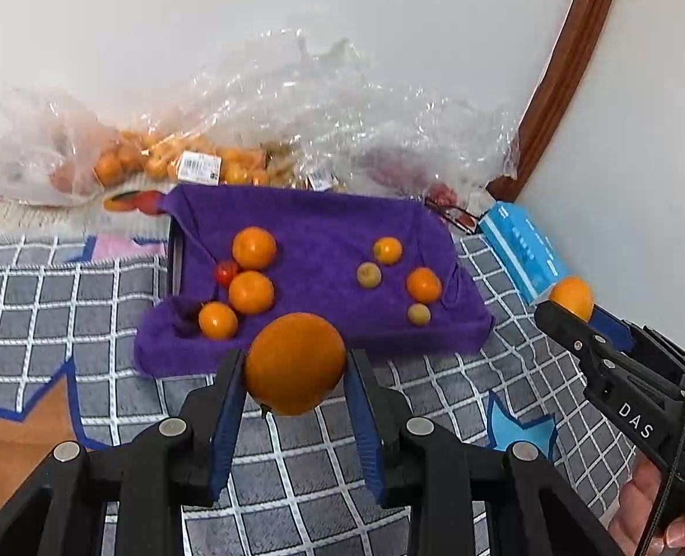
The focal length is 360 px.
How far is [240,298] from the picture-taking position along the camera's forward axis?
0.304 metres

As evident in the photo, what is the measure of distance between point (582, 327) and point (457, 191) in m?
0.455

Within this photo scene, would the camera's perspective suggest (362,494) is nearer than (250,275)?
Yes

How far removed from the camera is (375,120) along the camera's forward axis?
42.6 centimetres

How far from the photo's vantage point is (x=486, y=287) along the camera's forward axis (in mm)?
470

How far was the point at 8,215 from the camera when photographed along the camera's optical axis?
0.283 m

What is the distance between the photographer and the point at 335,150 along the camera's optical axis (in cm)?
44.0

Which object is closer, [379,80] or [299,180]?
[299,180]

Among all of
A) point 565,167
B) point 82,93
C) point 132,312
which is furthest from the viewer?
point 565,167

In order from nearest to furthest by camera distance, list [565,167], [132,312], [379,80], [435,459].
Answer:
1. [435,459]
2. [132,312]
3. [379,80]
4. [565,167]

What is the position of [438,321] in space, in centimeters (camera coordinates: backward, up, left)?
(-39.3, -4.9, -10.8)

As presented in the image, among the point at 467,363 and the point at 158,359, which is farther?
the point at 467,363

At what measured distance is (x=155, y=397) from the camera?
23.8 centimetres

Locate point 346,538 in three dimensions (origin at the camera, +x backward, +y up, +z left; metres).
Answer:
(-0.213, -0.190, -0.010)

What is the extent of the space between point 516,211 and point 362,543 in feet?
1.603

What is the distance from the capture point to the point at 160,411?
0.231m

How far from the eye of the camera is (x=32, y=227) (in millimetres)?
287

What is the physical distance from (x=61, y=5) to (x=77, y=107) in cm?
17.3

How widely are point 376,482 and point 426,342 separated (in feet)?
0.940

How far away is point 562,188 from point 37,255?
2.872 ft

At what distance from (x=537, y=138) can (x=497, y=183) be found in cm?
14.6

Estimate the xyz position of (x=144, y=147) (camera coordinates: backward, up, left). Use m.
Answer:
(-0.392, 0.170, 0.252)

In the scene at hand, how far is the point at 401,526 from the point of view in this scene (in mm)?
231
